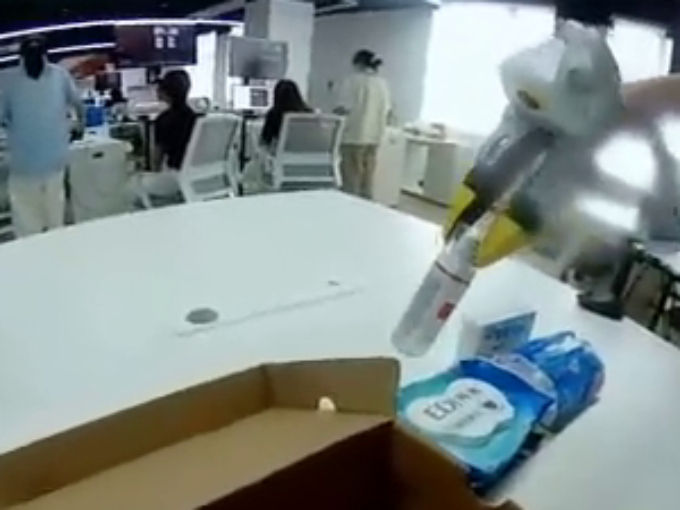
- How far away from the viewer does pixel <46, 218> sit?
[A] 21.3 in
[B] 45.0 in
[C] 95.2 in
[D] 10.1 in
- C
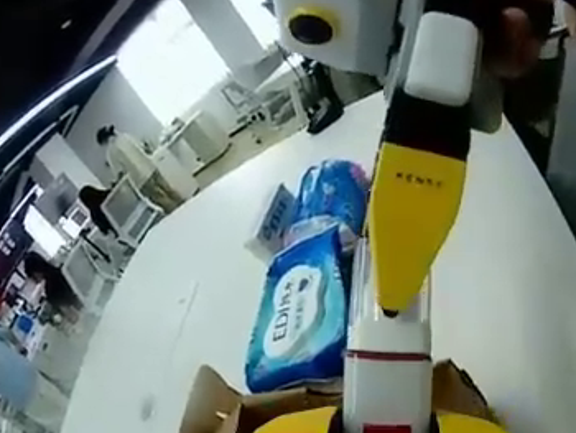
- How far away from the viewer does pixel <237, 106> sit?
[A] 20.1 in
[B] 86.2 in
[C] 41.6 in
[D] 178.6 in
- D
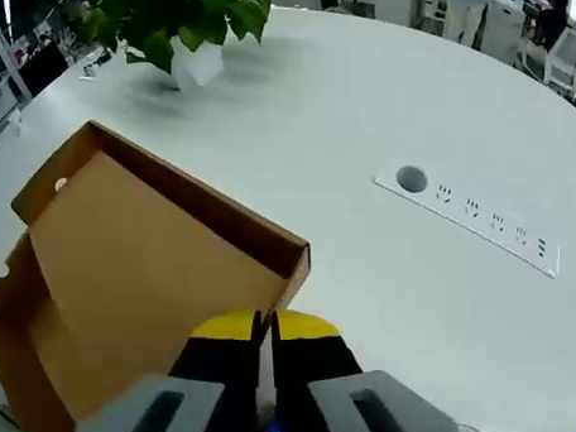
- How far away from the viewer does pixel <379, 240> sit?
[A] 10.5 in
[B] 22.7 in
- A
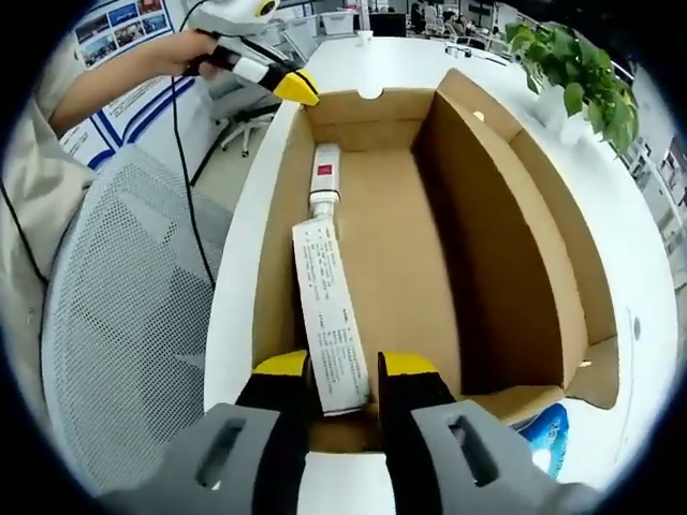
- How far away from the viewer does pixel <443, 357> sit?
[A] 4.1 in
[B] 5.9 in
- B
